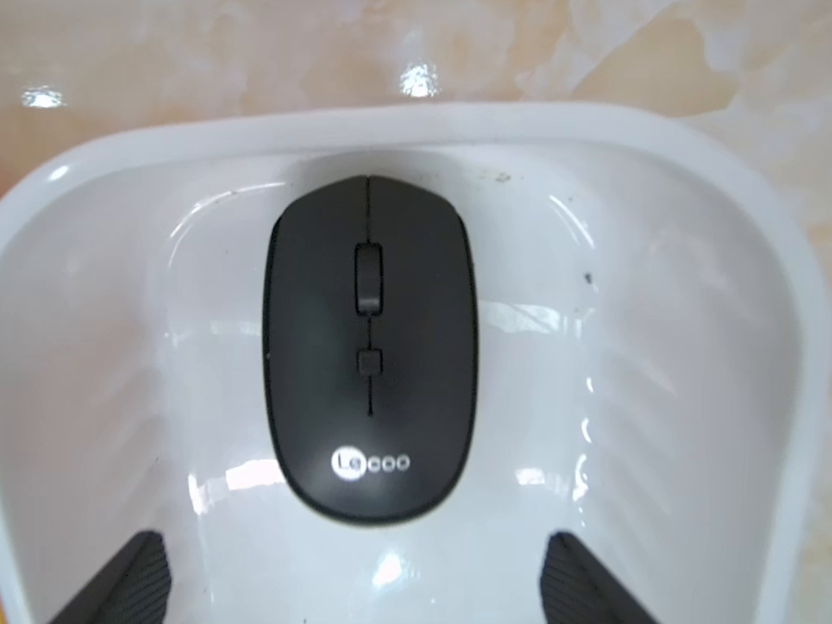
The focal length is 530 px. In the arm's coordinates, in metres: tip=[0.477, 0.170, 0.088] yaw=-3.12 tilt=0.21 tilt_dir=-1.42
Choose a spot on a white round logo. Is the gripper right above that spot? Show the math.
White round logo: at (349, 463)
Spot straight below the gripper: (364, 437)
Gap right in the image ≈ -0.003 m
Gap up in the image ≈ -0.008 m
Image right, in the arm's axes = (cos(yaw), sin(yaw)) = (cos(-3.12), sin(-3.12)) = (-1.000, -0.022)
Image up, in the arm's axes = (-sin(yaw), cos(yaw)) = (0.022, -1.000)
Move = gap right × image right + gap up × image up = -0.003 × (-1.000, -0.022) + (-0.008) × (0.022, -1.000) = (0.003, 0.008) m
New position = tip + move = (0.477, 0.170) + (0.003, 0.008) = (0.480, 0.178) m
Distance to move = √(0.003² + 0.008²) = 0.009 m
Lined up (within 0.02 m)? 0.009 < 0.02, so yes
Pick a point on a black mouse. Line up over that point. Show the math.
Black mouse: at (370, 293)
Spot straight below the gripper: (364, 437)
Gap right in the image ≈ 0.002 m
Gap up in the image ≈ 0.035 m
Image right, in the arm's axes = (cos(yaw), sin(yaw)) = (cos(-3.12), sin(-3.12)) = (-1.000, -0.022)
Image up, in the arm's axes = (-sin(yaw), cos(yaw)) = (0.022, -1.000)
Move = gap right × image right + gap up × image up = 0.002 × (-1.000, -0.022) + 0.035 × (0.022, -1.000) = (-0.001, -0.035) m
New position = tip + move = (0.477, 0.170) + (-0.001, -0.035) = (0.476, 0.135) m
Distance to move = √((-0.001)² + (-0.035)²) = 0.035 m
Already lined up (within 0.02 m)? 0.035 ≥ 0.02, so no
